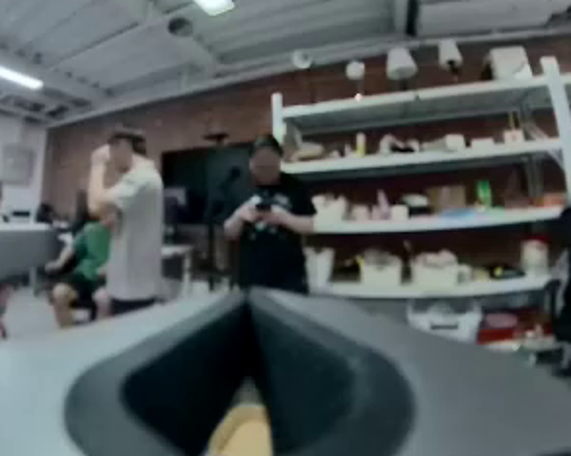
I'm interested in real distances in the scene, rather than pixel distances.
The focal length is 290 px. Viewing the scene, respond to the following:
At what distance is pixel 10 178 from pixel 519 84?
20.497 feet

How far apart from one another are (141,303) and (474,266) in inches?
91.23

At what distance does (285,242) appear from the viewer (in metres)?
1.490

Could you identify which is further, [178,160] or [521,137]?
[178,160]

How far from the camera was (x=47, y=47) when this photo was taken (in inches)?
82.74

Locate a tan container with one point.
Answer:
(240, 433)

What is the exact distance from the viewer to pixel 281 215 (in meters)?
1.433

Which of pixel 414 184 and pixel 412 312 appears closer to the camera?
pixel 412 312

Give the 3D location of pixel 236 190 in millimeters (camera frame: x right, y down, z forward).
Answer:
(-390, -299, 2330)

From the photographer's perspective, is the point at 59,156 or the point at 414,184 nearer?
the point at 414,184

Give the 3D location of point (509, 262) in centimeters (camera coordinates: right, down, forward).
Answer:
(174.4, 35.1, 210.3)

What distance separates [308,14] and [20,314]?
13.035ft

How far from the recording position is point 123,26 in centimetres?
201.2

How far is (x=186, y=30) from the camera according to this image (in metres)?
1.671

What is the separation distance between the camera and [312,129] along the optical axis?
2.451 m

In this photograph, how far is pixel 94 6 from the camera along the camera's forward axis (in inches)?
65.69

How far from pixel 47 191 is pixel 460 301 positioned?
5.474 m

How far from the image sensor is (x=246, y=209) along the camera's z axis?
140.2 cm
